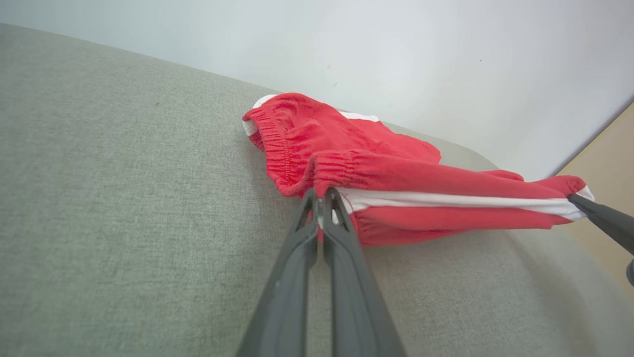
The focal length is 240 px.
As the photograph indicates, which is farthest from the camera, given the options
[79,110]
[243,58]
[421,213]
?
[243,58]

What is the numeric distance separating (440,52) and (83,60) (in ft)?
2.23

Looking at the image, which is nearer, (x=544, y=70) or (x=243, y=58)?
(x=243, y=58)

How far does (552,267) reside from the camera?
0.29 m

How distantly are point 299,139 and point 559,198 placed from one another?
0.841 feet

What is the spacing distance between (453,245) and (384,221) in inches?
5.87

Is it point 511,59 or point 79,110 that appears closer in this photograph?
point 79,110

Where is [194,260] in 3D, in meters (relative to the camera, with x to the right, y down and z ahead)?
(-0.068, 0.040, 0.129)

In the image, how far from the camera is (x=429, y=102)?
2.184 ft

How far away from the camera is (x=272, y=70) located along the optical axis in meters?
0.51

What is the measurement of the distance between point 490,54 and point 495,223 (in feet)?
2.19

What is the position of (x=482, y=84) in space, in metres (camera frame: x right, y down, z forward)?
(0.474, -0.298, 0.664)

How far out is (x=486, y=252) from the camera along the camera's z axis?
25.2cm

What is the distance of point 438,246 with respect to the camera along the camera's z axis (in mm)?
225

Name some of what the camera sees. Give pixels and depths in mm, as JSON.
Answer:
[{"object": "gathered elastic waistband", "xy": [277, 144], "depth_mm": 169}]

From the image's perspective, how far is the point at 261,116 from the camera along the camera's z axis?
184 mm

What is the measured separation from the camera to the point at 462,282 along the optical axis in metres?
0.20

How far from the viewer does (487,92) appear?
684 mm
